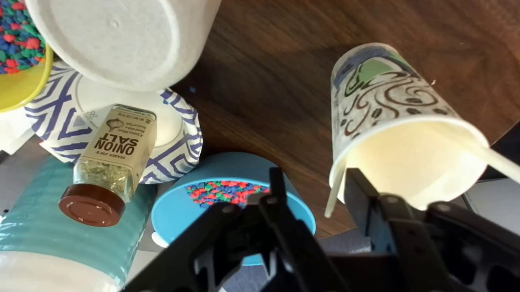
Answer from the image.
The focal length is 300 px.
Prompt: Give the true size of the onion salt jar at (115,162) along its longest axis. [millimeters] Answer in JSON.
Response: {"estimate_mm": 118}

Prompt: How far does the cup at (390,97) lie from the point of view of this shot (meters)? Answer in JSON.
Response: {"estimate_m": 0.168}

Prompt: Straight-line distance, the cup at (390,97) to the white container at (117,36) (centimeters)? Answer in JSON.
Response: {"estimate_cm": 14.5}

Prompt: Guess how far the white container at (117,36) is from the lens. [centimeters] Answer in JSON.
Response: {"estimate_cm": 14.1}

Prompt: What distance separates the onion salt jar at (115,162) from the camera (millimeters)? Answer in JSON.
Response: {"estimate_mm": 250}

